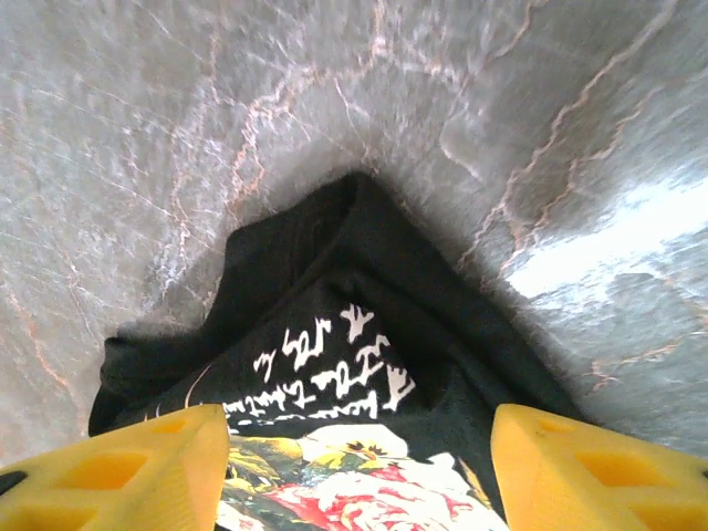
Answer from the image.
The cloth at (354, 332) and the spot at (86, 263): distance (millimetres)? Number only.
=> 133
distance from the spot at (280, 408) to the spot at (684, 250) (millimetres)? Number only.
=> 100
Which of the spot at (183, 256) and the spot at (86, 263) is at the front, depth-wise?
=> spot at (183, 256)
How far does the cloth at (354, 332) lie from the point of view of this shot (millimetres)? Number only.
=> 96
